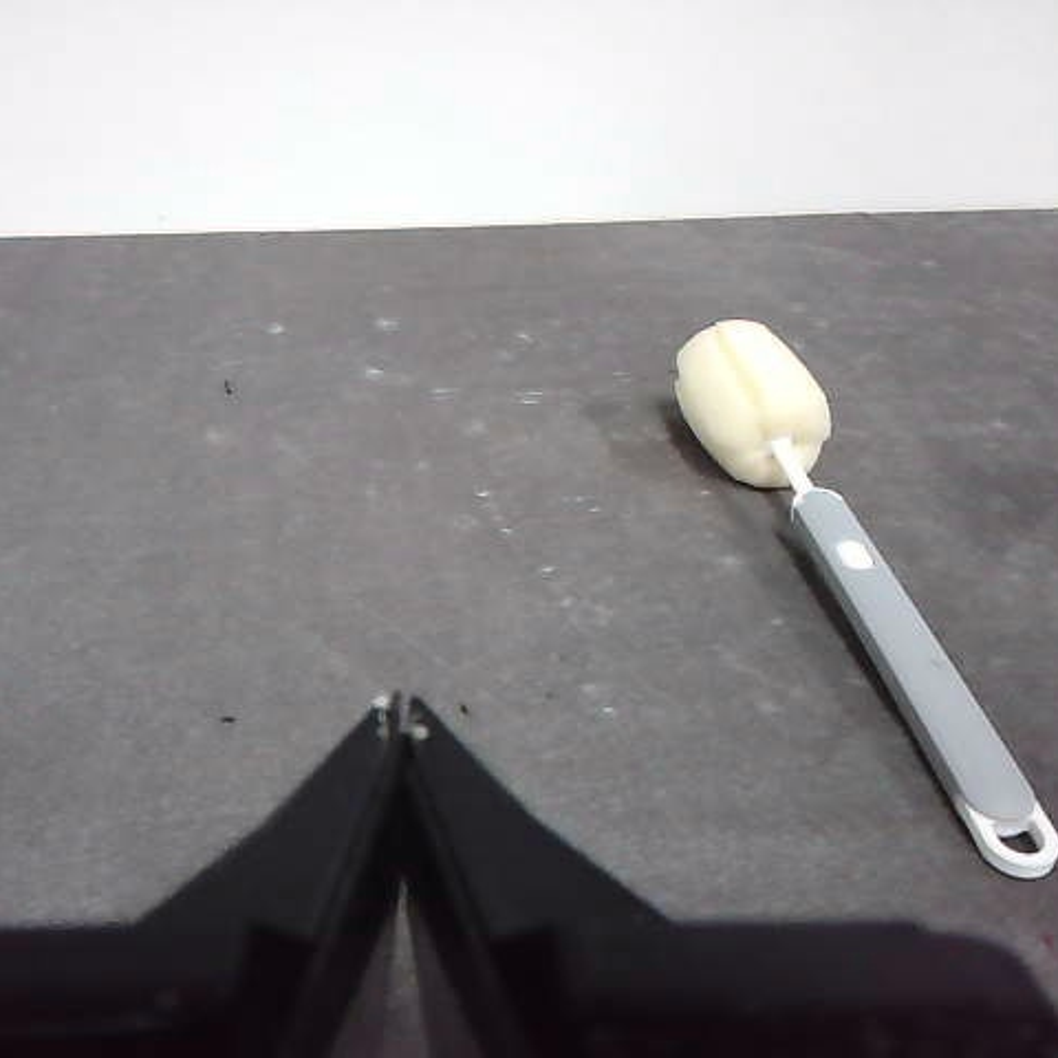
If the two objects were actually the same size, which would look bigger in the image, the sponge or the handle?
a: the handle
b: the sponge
a
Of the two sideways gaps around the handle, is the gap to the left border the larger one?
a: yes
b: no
a
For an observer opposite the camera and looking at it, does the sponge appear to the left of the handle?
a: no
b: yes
a
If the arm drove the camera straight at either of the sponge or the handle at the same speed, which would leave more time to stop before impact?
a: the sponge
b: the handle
a
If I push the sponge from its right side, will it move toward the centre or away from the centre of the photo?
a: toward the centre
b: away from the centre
a
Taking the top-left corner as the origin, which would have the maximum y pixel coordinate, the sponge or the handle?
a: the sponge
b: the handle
b
